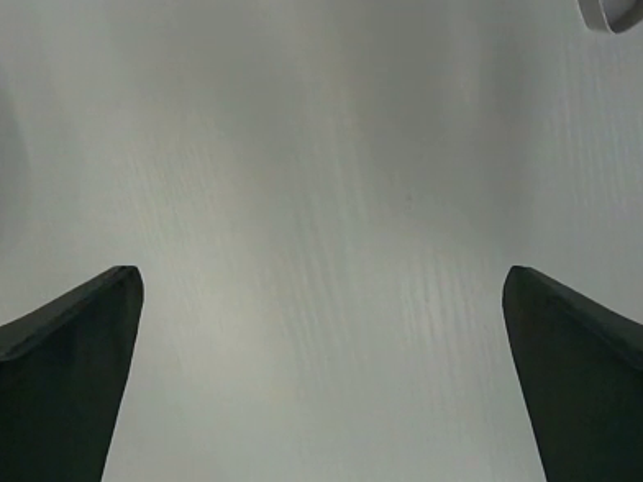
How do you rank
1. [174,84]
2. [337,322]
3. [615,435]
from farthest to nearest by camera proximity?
[337,322] → [174,84] → [615,435]

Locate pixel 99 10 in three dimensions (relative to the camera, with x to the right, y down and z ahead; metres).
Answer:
(-0.091, -0.094, 0.256)

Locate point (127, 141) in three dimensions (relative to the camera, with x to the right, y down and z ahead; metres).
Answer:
(-0.083, -0.042, 0.271)

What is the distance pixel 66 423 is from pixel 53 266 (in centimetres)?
19.7

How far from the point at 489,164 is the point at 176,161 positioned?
0.130 metres

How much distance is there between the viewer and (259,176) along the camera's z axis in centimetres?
27.0

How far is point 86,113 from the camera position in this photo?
270 millimetres

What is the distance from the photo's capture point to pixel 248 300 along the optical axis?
287 millimetres

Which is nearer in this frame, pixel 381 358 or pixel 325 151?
pixel 325 151

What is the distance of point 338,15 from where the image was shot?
24.8 cm

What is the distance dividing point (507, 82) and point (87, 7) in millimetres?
172

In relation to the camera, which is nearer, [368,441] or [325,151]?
[325,151]

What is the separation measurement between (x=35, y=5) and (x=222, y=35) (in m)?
0.079

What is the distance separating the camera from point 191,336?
11.62 inches

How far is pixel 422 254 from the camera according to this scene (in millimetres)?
273

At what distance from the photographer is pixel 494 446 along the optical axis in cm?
29.6

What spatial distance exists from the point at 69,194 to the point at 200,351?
9.1 centimetres

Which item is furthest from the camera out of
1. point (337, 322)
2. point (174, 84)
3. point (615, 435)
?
point (337, 322)

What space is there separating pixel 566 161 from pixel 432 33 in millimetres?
75

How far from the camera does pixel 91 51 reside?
0.262m

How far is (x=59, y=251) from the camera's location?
289 mm

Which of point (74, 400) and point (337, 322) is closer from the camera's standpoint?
point (74, 400)

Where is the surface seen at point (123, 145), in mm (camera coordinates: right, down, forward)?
(-84, -41, 272)
